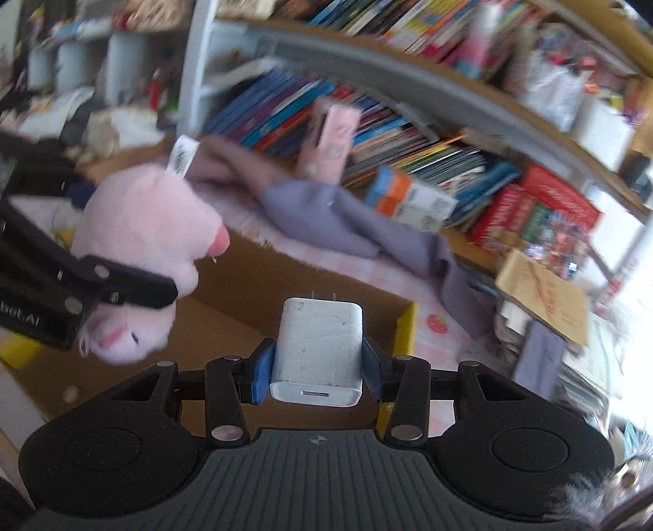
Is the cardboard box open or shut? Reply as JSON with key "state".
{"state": "open"}
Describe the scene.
A black gripper holds a white charger over an open cardboard box, while another black gripper at the left is by a pink plush toy. Behind them is a cluttered area with shelves full of books, a greyish-purple cloth and assorted small items.
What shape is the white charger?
A rectangular block with rounded corners
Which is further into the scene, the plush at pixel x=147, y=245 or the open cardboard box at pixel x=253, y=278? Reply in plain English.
Comparing the plush at pixel x=147, y=245 with the open cardboard box at pixel x=253, y=278, the object at greater depth is the open cardboard box.
